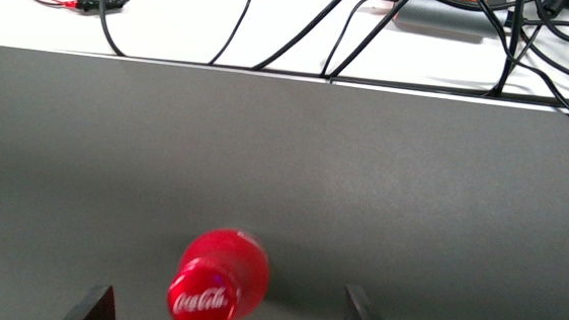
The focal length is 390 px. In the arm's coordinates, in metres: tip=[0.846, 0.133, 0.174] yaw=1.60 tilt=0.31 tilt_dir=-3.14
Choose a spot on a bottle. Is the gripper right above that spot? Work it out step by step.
Bottle: pixel (219, 284)
Spot straight below the gripper: (229, 282)
Offset right in the picture ≈ -0.005 m
Offset up in the picture ≈ 0.000 m
Picture right, in the arm's axes = (cos(yaw), sin(yaw)) = (cos(1.60), sin(1.60)) = (-0.029, 1.000)
Picture up, in the arm's axes = (-sin(yaw), cos(yaw)) = (-1.000, -0.029)
Move = offset right × picture right + offset up × picture up = -0.005 × (-0.029, 1.000) + 0.000 × (-1.000, -0.029) = (0.000, -0.005) m
New position = tip + move = (0.846, 0.133) + (0.000, -0.005) = (0.846, 0.128) m
Length of the move = √(0.000² + (-0.005)²) = 0.005 m
Lined up (within 0.02 m)? 0.005 < 0.02, so yes
